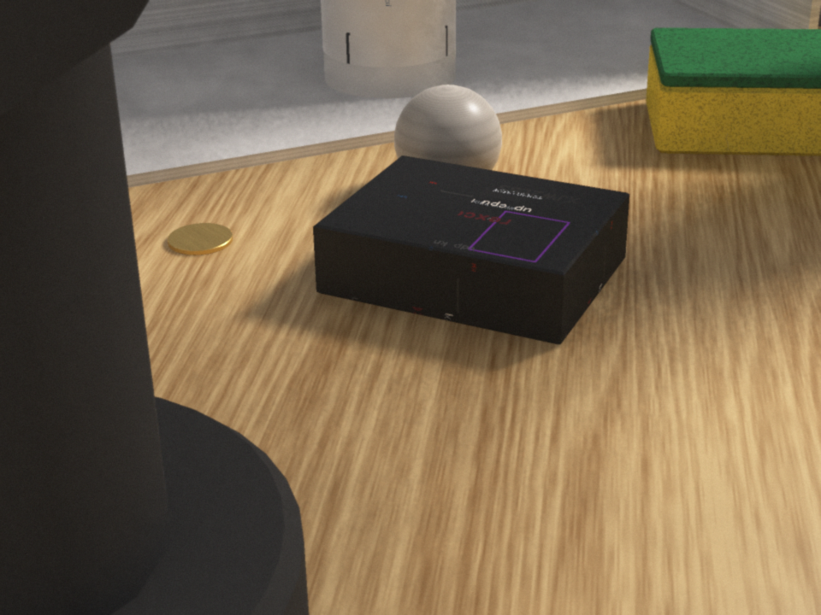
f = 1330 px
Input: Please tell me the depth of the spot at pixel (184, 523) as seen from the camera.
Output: 0.293m
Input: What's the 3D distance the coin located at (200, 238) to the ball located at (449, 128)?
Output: 0.103m
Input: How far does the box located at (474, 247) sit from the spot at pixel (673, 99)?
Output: 0.167m
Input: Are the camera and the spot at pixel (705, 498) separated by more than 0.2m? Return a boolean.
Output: true
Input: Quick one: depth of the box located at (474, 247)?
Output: 0.432m
